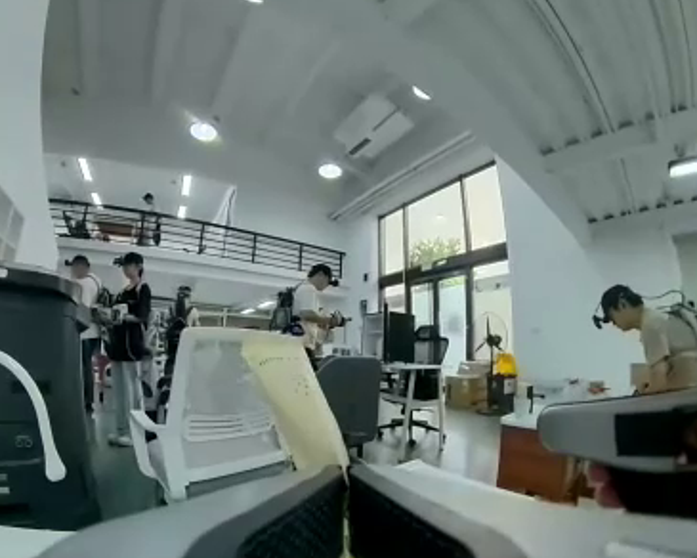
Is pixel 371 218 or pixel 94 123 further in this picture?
pixel 371 218

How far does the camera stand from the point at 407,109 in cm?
477.9

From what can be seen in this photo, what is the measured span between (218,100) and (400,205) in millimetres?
4160

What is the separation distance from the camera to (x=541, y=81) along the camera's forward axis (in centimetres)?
151.1

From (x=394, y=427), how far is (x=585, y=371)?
8.548ft

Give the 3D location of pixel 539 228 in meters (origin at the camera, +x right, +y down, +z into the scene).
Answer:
(2.751, -0.785, 3.796)

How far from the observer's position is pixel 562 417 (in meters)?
0.121

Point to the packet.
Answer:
[295,390]

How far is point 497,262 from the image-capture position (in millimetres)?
4457

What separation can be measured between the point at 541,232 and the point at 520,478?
361.1 centimetres

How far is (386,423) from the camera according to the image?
2768 millimetres

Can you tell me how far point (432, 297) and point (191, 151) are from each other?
5.474 metres

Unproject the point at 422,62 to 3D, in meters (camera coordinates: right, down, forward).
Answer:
(0.405, -1.176, 1.377)

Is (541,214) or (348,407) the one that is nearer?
(348,407)

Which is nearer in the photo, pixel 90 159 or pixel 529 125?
pixel 529 125

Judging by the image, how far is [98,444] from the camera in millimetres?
1473

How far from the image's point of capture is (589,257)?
3231 millimetres

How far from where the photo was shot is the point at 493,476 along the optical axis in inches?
62.86
